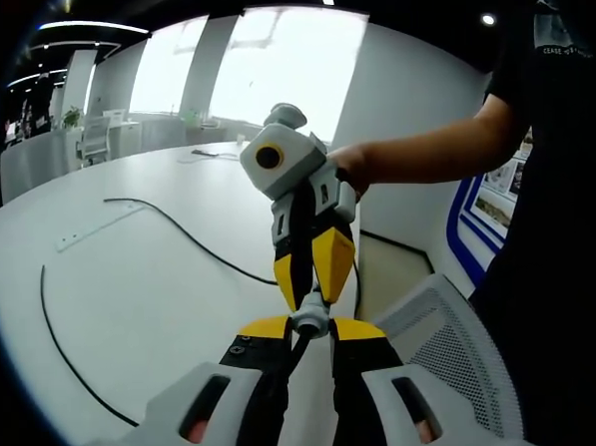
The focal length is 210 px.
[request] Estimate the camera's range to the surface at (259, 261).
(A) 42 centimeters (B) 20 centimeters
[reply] A
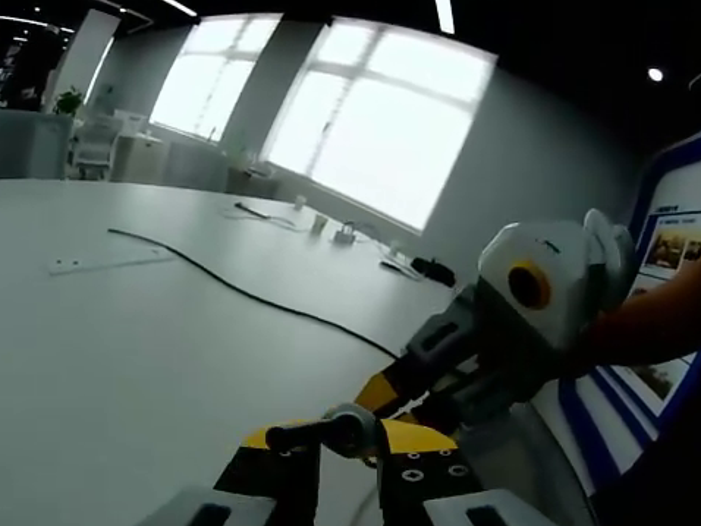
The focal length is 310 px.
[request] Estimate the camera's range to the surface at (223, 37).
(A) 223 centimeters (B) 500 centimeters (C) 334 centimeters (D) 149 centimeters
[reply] C
